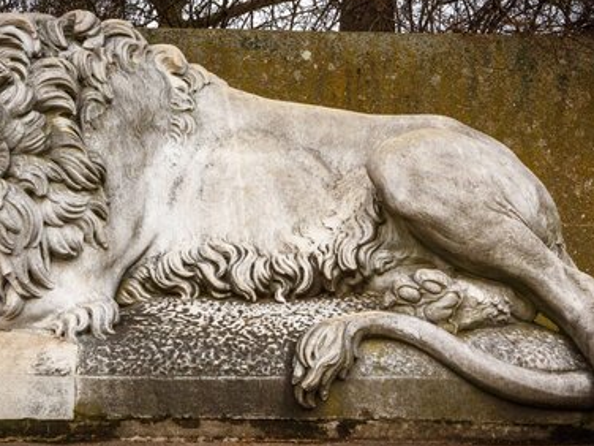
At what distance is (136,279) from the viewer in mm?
3676

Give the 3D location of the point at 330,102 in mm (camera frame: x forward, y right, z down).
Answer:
(5693, 180, -645)

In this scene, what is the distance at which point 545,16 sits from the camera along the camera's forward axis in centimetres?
619

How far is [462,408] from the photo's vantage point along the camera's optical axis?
132 inches

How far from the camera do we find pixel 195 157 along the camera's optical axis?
12.5ft

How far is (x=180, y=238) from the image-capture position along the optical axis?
372 centimetres

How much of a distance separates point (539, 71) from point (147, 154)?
2834mm

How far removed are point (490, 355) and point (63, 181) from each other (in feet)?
4.90

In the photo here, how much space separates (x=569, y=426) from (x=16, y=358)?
175cm

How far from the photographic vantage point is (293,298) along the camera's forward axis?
12.2ft

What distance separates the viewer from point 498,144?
12.8 ft

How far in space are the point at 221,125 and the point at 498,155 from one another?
99 cm

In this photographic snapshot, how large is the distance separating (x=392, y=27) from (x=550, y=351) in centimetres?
358

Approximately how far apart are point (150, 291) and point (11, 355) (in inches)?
25.0

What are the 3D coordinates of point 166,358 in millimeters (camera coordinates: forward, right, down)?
(3257, -401, 416)

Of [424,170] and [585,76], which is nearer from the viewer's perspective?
[424,170]

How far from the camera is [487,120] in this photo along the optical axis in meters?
5.81

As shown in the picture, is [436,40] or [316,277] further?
[436,40]

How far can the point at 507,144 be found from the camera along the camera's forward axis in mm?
5800

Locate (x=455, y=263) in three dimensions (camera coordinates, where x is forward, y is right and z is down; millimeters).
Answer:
(3644, 537, 137)
